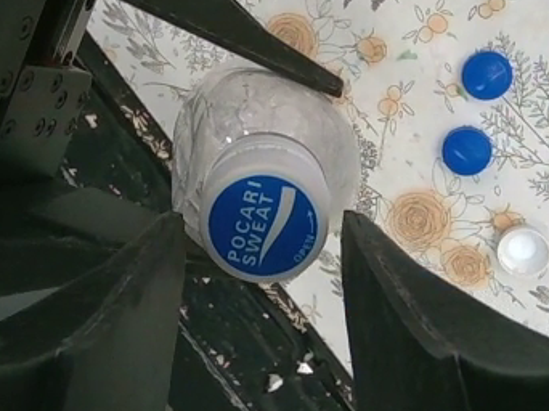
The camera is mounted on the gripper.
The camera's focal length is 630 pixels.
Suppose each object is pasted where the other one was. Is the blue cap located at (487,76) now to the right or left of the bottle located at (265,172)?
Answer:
left
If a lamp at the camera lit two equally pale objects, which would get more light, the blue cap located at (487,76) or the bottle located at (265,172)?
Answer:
the bottle
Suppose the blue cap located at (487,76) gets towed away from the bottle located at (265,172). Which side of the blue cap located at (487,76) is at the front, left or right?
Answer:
right
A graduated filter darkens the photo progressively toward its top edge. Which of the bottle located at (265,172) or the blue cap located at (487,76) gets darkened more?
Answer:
the blue cap
